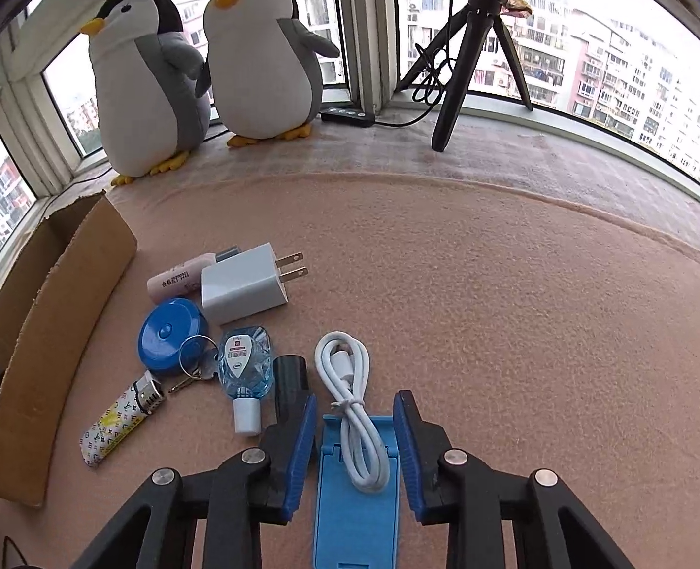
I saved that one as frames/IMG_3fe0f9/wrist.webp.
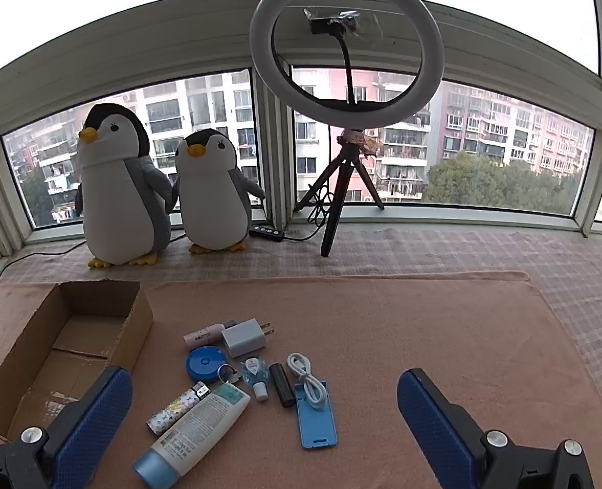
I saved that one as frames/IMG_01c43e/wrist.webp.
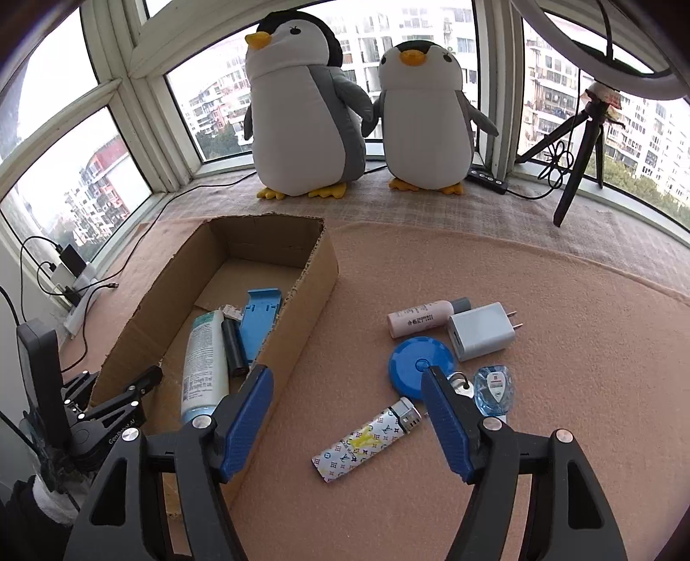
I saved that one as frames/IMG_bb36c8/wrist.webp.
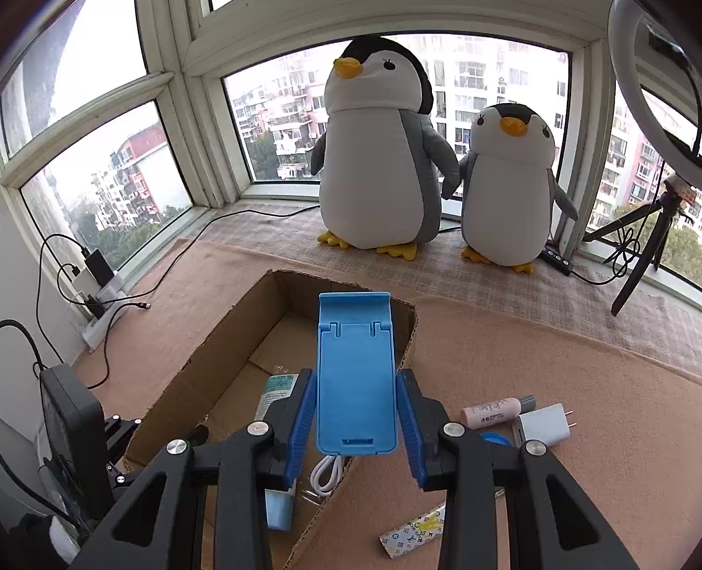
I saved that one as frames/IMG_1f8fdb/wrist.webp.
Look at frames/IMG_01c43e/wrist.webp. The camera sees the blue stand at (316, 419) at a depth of 0.29m.
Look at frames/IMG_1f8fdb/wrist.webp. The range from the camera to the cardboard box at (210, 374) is 0.24m.
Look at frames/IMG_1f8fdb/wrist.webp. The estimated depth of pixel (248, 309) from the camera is 0.27m.
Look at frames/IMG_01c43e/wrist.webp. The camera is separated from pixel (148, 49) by 0.41m.
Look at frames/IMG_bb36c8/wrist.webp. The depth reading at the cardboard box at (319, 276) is 0.22m.
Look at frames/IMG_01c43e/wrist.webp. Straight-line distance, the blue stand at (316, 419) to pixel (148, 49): 0.58m.
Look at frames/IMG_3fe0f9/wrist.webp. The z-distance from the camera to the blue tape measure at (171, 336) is 0.16m.
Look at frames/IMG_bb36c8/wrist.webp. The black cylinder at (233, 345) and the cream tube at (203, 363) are 0.03m apart.
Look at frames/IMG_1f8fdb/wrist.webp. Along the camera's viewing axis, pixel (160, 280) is 0.43m out.
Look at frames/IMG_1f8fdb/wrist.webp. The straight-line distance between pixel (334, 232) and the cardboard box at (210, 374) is 0.26m.
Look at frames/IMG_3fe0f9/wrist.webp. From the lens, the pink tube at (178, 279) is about 0.18m away.
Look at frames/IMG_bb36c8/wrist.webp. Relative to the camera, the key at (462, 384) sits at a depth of 0.18m.
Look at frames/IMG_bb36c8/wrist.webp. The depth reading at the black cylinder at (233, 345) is 0.21m.
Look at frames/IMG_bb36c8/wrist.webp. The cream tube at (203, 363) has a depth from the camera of 0.19m.
